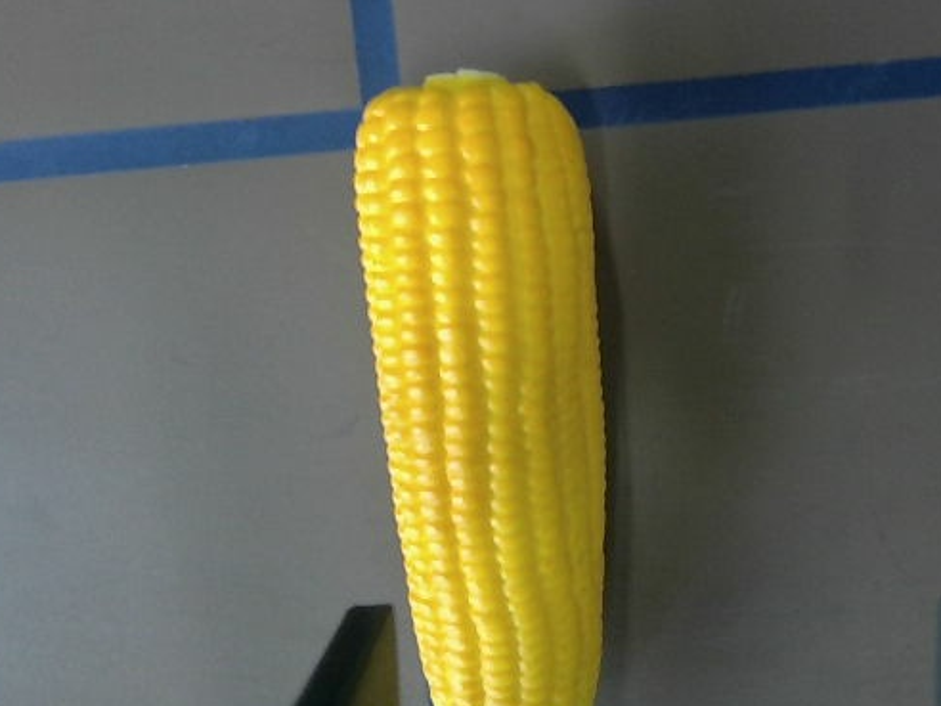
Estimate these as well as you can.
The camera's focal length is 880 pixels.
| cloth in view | 0. |
